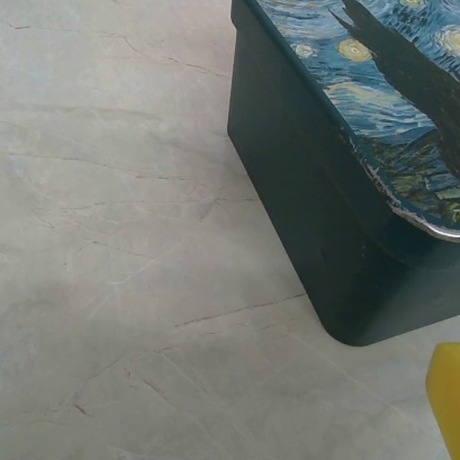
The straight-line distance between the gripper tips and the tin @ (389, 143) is 2.8 in.
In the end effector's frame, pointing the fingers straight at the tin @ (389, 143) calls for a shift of 1.8 in to the right and 1.4 in up.
